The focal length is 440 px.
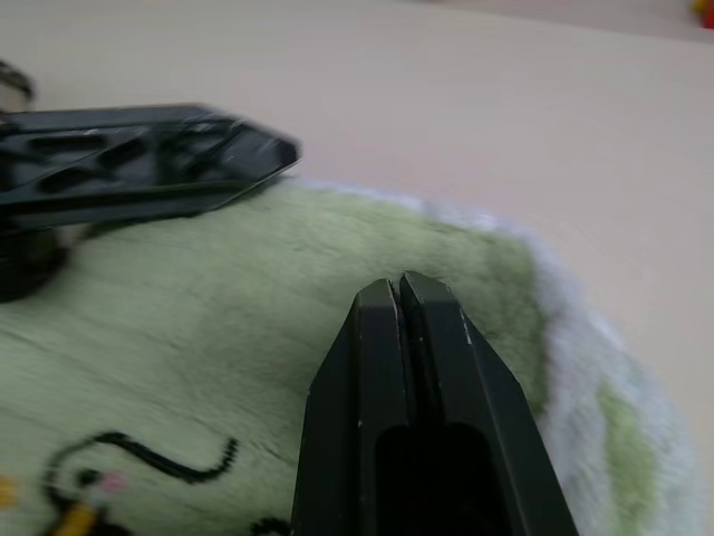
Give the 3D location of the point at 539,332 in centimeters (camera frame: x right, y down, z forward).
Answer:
(3.7, 1.3, 8.9)

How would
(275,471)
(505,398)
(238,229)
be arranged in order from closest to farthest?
1. (505,398)
2. (275,471)
3. (238,229)

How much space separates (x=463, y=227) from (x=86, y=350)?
0.317 feet

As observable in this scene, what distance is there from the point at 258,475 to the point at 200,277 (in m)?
0.05

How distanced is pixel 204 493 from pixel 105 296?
0.184ft

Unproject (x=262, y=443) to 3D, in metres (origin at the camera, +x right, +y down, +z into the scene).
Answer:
(-0.019, 0.037, 0.092)

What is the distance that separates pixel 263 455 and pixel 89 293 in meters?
0.06

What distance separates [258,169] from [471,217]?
61 millimetres

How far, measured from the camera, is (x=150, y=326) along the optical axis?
10.7cm

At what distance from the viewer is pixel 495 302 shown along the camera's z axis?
0.320ft

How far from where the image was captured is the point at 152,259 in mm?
117

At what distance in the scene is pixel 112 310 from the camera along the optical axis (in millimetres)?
110

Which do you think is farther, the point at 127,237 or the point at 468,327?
the point at 127,237

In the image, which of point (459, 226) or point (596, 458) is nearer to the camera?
point (596, 458)

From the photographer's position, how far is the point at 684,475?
7.1 centimetres

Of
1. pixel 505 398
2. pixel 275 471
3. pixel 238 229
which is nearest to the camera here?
pixel 505 398

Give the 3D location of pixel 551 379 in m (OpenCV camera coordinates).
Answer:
(0.037, 0.021, 0.082)

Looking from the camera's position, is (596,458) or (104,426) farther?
(104,426)

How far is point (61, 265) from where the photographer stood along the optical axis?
11.7 centimetres

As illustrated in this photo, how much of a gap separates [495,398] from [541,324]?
32 mm

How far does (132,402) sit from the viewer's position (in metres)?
0.10

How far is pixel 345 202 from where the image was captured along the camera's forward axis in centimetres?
12.4

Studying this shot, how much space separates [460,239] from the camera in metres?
0.11
